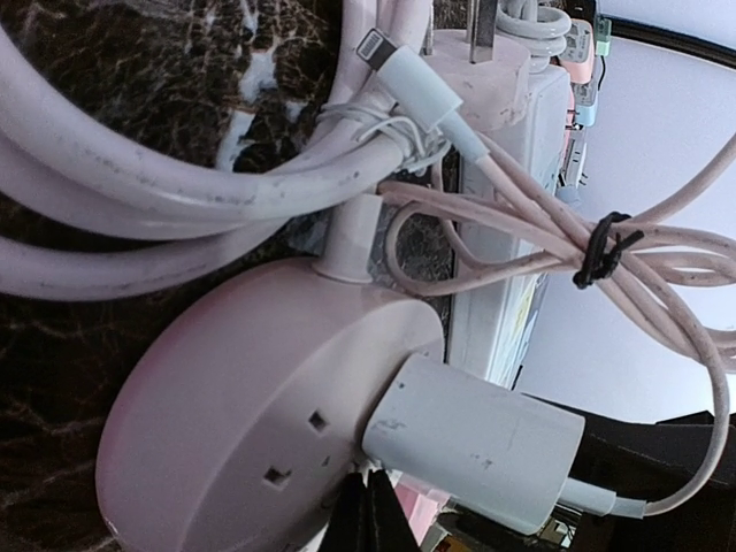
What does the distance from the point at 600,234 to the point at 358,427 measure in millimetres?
62

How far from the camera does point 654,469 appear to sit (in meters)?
0.071

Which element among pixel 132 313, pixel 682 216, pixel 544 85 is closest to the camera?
pixel 132 313

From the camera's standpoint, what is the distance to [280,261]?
8.5 cm

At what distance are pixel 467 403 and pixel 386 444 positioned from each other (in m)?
0.019

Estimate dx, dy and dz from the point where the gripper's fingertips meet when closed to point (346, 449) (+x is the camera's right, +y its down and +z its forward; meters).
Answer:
(-0.005, -0.018, -0.014)

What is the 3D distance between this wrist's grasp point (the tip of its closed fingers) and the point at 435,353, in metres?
0.040

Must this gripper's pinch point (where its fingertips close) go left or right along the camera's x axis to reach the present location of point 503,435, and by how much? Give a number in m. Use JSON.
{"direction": "right", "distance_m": 0.026}

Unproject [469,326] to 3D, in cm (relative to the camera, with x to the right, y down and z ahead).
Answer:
(5.6, 2.4, 19.2)

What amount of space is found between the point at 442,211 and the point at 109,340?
0.070m

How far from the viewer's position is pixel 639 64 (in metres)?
0.549

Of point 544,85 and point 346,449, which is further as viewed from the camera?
point 544,85

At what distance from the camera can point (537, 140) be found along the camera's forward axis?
13.3cm

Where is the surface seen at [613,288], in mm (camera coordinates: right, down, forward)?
(51, 2, 68)

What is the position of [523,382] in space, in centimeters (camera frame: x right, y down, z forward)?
(35.4, 22.4, 77.2)

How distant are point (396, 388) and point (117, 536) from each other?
65mm

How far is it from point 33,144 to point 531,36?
0.523 feet

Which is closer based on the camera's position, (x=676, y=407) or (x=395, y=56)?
(x=395, y=56)

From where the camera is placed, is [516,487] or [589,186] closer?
[516,487]

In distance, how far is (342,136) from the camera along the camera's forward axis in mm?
70

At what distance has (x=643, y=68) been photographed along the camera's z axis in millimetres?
547

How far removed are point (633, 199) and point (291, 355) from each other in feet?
2.535

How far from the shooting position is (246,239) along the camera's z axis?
6.8 centimetres

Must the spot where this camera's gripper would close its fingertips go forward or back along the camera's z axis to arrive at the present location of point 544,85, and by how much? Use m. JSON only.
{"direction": "forward", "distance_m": 0.033}

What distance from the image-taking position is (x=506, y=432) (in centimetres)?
7.1

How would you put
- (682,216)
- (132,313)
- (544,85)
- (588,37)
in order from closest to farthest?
(132,313)
(544,85)
(588,37)
(682,216)

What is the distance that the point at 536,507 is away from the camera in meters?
0.063
